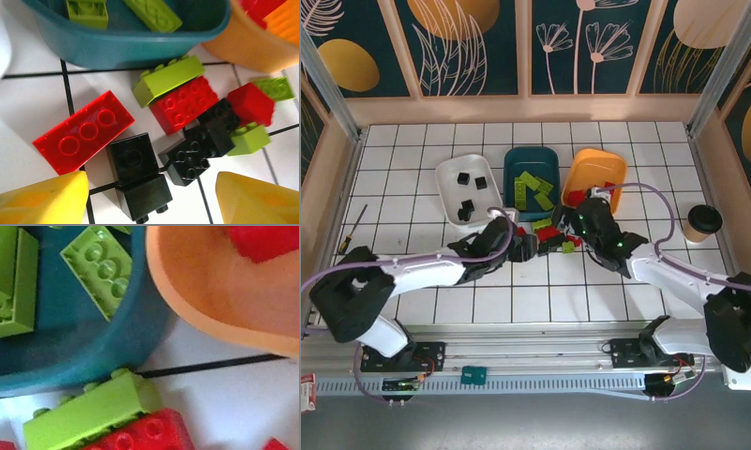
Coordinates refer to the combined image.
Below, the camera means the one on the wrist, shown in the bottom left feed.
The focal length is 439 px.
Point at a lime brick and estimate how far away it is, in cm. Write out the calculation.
Position in the image: (90, 411)
Edges: (26, 448), (152, 382)
Apparent size = sqrt((152 - 26)^2 + (448 - 382)^2) = 142 px
Physical size: about 6.9 cm
Depth = focal length * physical size / apparent size = 439 * 6.9 / 142 = 21.3 cm
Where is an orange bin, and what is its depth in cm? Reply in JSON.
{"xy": [228, 306], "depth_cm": 22.2}
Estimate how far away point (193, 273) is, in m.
0.208
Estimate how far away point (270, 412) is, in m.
0.201
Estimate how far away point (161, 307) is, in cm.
21.3
